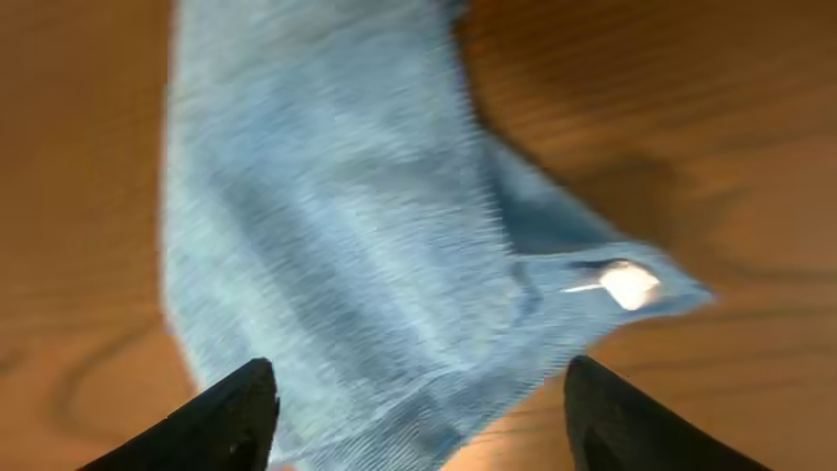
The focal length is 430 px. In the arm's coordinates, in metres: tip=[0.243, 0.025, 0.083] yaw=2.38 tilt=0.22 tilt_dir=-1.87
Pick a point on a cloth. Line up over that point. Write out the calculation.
Cloth: at (382, 250)
Going straight down, the gripper lands at: (436, 261)
Offset right in the picture ≈ -0.025 m
Offset up in the picture ≈ 0.004 m
Picture right, in the arm's axes = (cos(yaw), sin(yaw)) = (cos(2.38), sin(2.38)) = (-0.724, 0.690)
Picture up, in the arm's axes = (-sin(yaw), cos(yaw)) = (-0.690, -0.724)
Move = offset right × picture right + offset up × picture up = -0.025 × (-0.724, 0.690) + 0.004 × (-0.690, -0.724) = (0.015, -0.020) m
Goal = tip + move = (0.243, 0.025) + (0.015, -0.020) = (0.258, 0.005) m
Distance to move = √(0.015² + (-0.020)²) = 0.025 m
Lined up before moving (within 0.02 m)? 0.025 ≥ 0.02, so no
